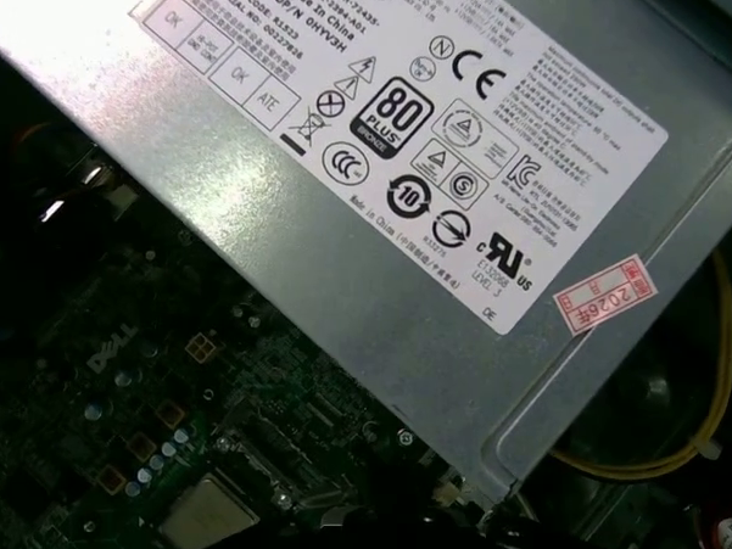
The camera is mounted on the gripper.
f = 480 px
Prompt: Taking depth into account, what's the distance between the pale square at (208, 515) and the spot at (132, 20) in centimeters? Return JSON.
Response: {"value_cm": 18.9}

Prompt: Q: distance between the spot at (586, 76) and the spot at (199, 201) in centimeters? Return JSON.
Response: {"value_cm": 6.5}

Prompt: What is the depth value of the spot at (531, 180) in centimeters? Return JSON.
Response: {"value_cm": 7.6}

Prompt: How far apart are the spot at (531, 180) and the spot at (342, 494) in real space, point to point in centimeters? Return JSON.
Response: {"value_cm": 17.4}

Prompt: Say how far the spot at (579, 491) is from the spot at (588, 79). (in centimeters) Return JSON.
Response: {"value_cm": 19.8}

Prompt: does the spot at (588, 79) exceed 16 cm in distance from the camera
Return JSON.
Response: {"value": false}

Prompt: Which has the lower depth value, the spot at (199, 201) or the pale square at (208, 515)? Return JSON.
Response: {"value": "spot at (199, 201)"}

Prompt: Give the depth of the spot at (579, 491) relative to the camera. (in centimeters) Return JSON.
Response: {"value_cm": 21.5}

